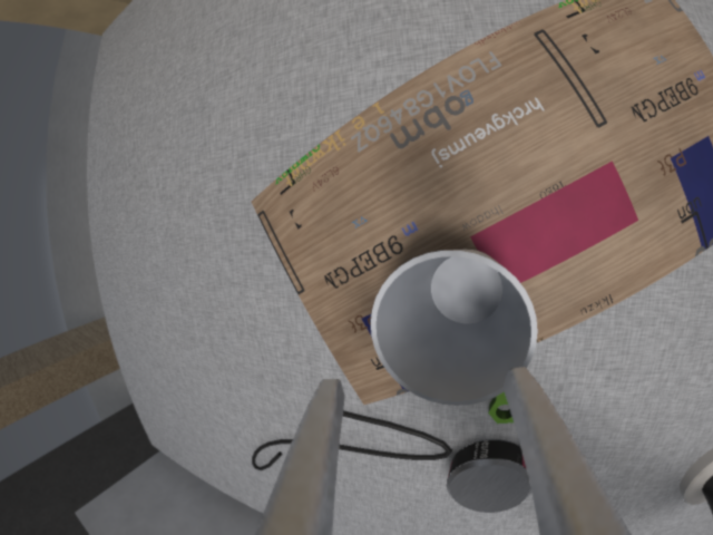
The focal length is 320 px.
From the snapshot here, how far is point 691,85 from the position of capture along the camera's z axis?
0.118 metres

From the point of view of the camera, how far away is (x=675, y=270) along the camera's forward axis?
15.9 centimetres

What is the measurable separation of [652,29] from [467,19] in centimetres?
16.3

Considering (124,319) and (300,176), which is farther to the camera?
(124,319)

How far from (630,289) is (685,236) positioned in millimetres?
68

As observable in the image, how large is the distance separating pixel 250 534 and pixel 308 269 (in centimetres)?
56.5

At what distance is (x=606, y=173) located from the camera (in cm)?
17.3

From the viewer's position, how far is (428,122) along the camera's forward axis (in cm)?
22.2

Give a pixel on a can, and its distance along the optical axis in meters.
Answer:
(489, 476), 0.224 meters

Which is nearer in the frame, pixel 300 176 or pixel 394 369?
pixel 394 369

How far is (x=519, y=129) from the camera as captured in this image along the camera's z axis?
0.195 m

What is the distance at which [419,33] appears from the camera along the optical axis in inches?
8.16

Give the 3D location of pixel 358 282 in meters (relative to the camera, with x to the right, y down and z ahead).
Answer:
(0.001, 0.013, 0.274)

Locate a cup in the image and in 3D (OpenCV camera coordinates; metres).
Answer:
(452,327), at (0.074, 0.046, 0.234)

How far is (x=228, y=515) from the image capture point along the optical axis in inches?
19.19

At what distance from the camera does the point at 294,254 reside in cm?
29.5

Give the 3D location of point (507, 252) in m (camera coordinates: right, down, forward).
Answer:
(0.112, -0.011, 0.218)

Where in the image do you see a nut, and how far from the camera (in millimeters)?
(499, 412), 239 millimeters

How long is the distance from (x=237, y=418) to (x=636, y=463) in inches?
19.78

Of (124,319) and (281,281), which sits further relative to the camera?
(124,319)
